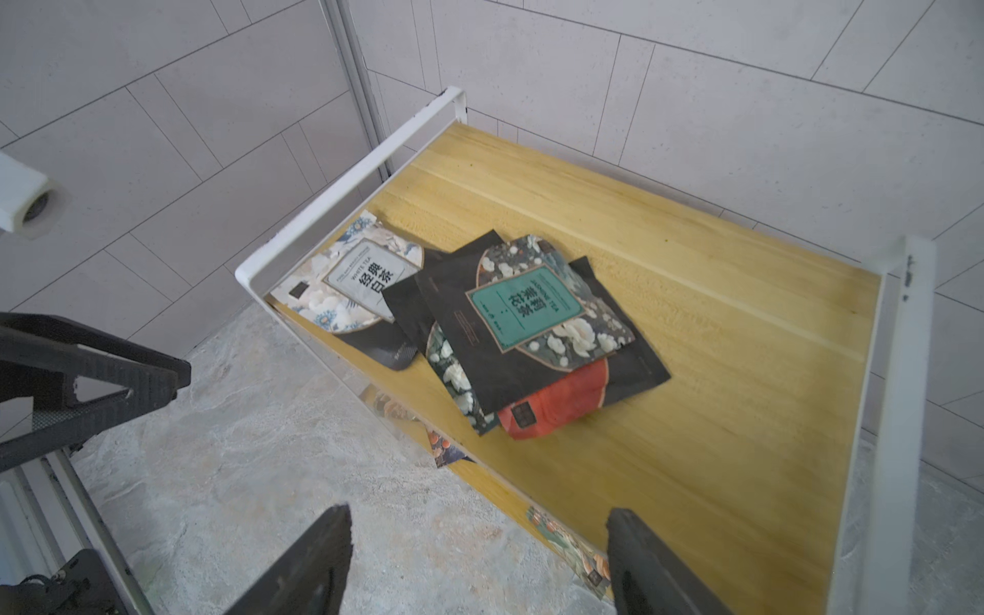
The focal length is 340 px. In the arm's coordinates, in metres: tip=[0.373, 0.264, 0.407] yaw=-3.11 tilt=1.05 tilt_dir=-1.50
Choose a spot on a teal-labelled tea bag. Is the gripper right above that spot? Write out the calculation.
Teal-labelled tea bag: at (519, 311)
Going straight down, the gripper lands at: (501, 562)
Gap right in the picture ≈ 0.018 m
Gap up in the picture ≈ 0.089 m
Picture right, in the arm's axes = (cos(yaw), sin(yaw)) = (cos(-3.11), sin(-3.11)) = (-1.000, -0.032)
Picture up, in the arm's axes = (-sin(yaw), cos(yaw)) = (0.032, -1.000)
Move = gap right * picture right + gap up * picture up = 0.018 * (-1.000, -0.032) + 0.089 * (0.032, -1.000) = (-0.015, -0.090) m
New position = tip + move = (0.373, 0.264) + (-0.015, -0.090) = (0.358, 0.174) m
Length of the move = sqrt((-0.015)^2 + (-0.090)^2) = 0.091 m
Lined up (within 0.02 m)? 0.091 >= 0.02, so no
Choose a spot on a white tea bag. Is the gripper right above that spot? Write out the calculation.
White tea bag: at (362, 280)
Going straight down, the gripper lands at: (501, 562)
Gap right in the picture ≈ -0.071 m
Gap up in the picture ≈ 0.120 m
Picture right, in the arm's axes = (cos(yaw), sin(yaw)) = (cos(-3.11), sin(-3.11)) = (-1.000, -0.032)
Picture up, in the arm's axes = (-sin(yaw), cos(yaw)) = (0.032, -1.000)
Move = gap right * picture right + gap up * picture up = -0.071 * (-1.000, -0.032) + 0.120 * (0.032, -1.000) = (0.075, -0.118) m
New position = tip + move = (0.373, 0.264) + (0.075, -0.118) = (0.448, 0.146) m
Length of the move = sqrt(0.075^2 + (-0.118)^2) = 0.140 m
Lined up (within 0.02 m)? 0.140 >= 0.02, so no
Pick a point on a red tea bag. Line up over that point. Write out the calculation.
Red tea bag: at (559, 408)
Going straight down, the gripper lands at: (501, 562)
Gap right in the picture ≈ 0.032 m
Gap up in the picture ≈ 0.045 m
Picture right, in the arm's axes = (cos(yaw), sin(yaw)) = (cos(-3.11), sin(-3.11)) = (-1.000, -0.032)
Picture up, in the arm's axes = (-sin(yaw), cos(yaw)) = (0.032, -1.000)
Move = gap right * picture right + gap up * picture up = 0.032 * (-1.000, -0.032) + 0.045 * (0.032, -1.000) = (-0.031, -0.046) m
New position = tip + move = (0.373, 0.264) + (-0.031, -0.046) = (0.342, 0.218) m
Length of the move = sqrt((-0.031)^2 + (-0.046)^2) = 0.055 m
Lined up already (within 0.02 m)? 0.055 >= 0.02, so no
